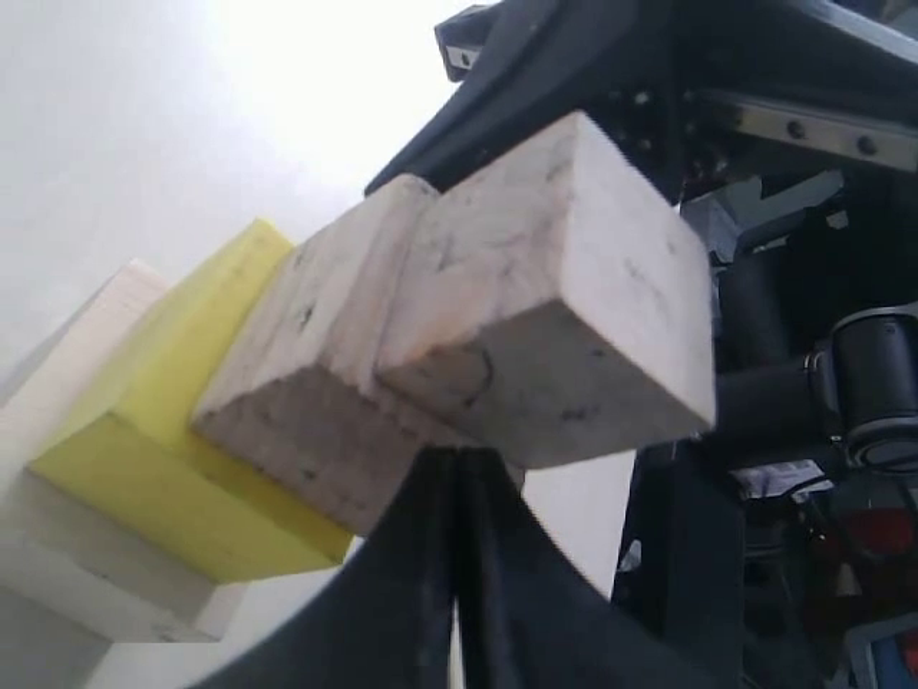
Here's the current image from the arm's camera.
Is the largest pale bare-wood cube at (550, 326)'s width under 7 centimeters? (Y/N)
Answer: Y.
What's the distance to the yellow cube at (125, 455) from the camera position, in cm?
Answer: 15.0 centimeters.
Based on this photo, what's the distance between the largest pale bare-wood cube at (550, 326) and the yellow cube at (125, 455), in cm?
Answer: 10.3 centimeters.
